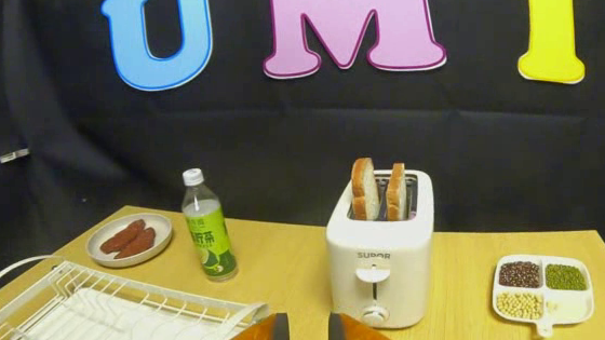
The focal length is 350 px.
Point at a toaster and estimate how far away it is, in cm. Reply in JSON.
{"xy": [377, 248], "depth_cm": 35.0}
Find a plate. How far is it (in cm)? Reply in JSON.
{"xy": [157, 221], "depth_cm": 72.9}
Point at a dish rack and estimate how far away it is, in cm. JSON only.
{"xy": [99, 335], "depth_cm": 39.6}
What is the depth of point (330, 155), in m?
0.701
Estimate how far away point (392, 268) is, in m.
0.351
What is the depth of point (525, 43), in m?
0.538
